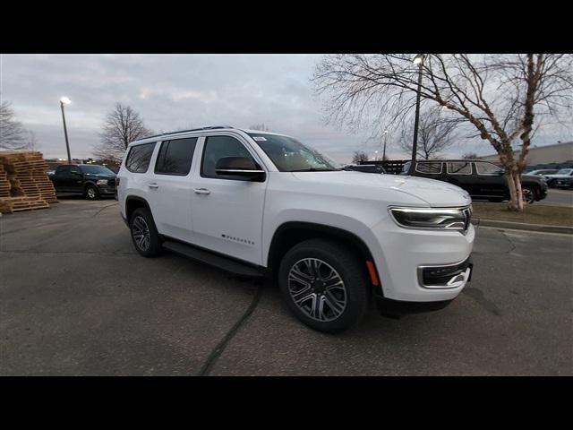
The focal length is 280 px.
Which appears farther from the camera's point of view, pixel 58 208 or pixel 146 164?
pixel 58 208

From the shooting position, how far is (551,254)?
5098 millimetres

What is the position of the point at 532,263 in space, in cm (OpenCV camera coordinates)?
(405, 80, 457)

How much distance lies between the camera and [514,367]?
2162 mm

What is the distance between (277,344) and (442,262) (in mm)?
1523

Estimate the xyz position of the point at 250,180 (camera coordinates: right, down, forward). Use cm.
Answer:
(-37, -36, 287)

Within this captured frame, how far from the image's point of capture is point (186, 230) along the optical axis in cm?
374

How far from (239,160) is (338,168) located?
56.2 inches

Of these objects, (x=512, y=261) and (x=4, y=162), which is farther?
(x=4, y=162)

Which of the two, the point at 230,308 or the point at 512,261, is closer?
the point at 230,308

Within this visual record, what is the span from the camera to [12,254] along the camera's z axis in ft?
16.7

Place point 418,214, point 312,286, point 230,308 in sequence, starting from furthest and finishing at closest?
point 230,308, point 312,286, point 418,214

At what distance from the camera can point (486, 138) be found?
9555 mm

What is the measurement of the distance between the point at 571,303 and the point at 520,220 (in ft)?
18.8

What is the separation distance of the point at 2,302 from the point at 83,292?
84 cm

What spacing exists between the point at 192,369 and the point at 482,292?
343 cm

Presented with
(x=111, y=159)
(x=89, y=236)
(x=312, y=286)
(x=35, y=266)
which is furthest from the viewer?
(x=111, y=159)

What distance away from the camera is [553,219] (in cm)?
798

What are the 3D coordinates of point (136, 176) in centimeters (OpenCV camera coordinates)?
(-248, -63, 459)

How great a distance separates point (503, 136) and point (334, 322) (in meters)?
10.4

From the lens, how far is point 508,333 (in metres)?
2.62

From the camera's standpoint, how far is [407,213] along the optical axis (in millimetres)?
2086

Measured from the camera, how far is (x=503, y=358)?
89.1 inches
